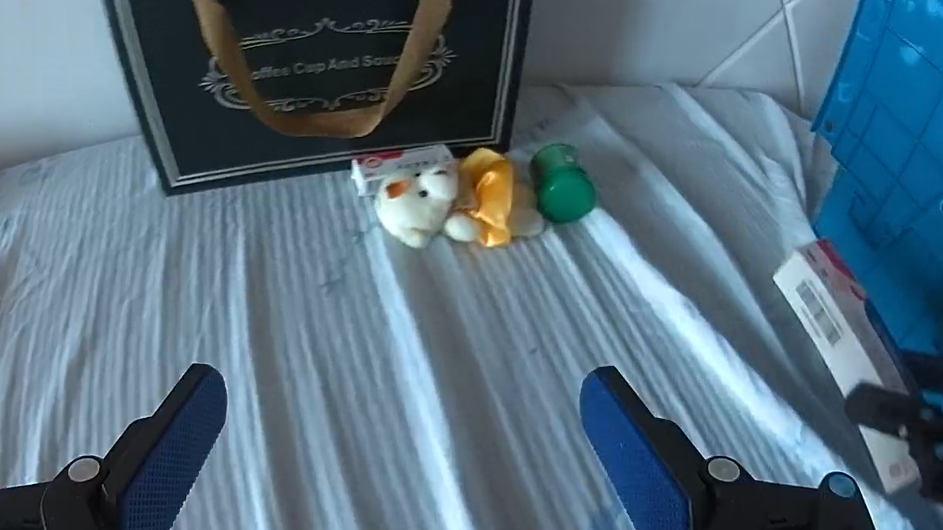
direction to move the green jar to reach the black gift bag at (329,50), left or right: left
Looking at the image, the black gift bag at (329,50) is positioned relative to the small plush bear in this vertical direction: up.
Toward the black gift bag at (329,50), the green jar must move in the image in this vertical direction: up.
